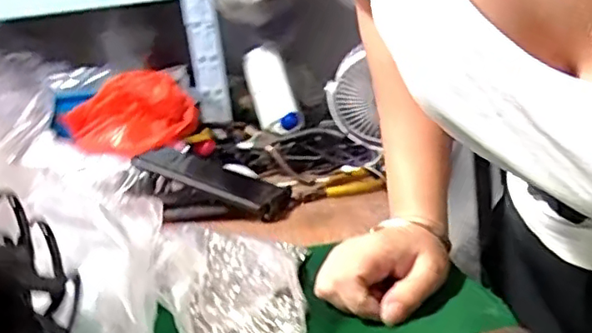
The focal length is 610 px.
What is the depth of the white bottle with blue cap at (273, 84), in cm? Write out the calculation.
Edge pixels: (254, 47), (286, 133)
True size ≈ 16.7 cm
Size in the image = √((286 - 254)² + (133 - 47)²) = 92 px
Distance from the camera = focal length × true size / size in the image = 610 × 16.7 / 92 = 110.7 cm
